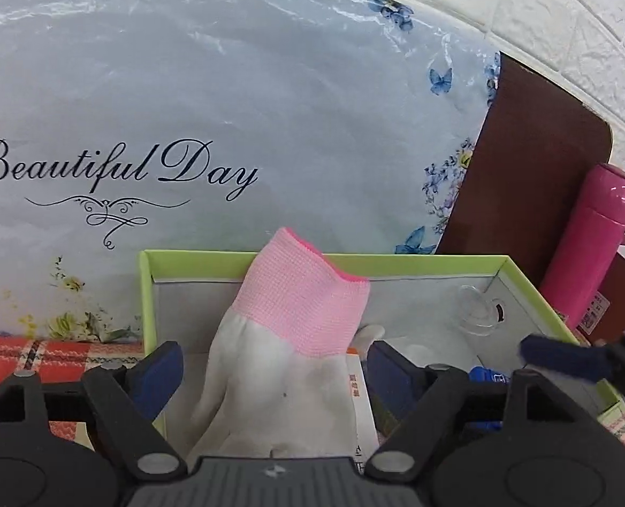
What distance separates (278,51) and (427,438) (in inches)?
7.31

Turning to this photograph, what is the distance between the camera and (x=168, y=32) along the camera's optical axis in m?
0.16

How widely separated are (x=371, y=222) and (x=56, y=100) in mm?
208

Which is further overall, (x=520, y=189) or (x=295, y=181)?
(x=520, y=189)

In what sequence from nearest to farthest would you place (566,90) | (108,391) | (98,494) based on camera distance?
1. (98,494)
2. (108,391)
3. (566,90)

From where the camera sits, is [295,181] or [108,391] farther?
[295,181]

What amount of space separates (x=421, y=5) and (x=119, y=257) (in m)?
0.25

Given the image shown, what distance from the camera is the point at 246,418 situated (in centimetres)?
16.8

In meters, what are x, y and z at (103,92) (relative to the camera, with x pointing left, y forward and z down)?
(0.102, 0.167, -0.081)

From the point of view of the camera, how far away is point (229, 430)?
166 millimetres

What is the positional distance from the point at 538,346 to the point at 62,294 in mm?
293

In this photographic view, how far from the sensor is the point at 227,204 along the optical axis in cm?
22.6

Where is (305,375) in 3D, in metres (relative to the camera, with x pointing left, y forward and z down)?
(0.003, 0.192, 0.061)

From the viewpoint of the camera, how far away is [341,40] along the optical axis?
0.19 meters

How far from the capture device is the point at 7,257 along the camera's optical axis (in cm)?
19.6

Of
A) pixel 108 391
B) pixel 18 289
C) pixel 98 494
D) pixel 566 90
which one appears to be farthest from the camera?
pixel 566 90

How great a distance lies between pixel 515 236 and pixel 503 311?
7.6cm

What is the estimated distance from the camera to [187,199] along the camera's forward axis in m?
0.22

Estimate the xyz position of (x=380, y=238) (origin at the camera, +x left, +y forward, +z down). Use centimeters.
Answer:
(-4.8, 27.9, -1.1)

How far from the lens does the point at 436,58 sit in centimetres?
21.4

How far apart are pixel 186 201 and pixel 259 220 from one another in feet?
0.15

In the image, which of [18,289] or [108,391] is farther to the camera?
[18,289]

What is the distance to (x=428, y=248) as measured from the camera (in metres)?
0.30
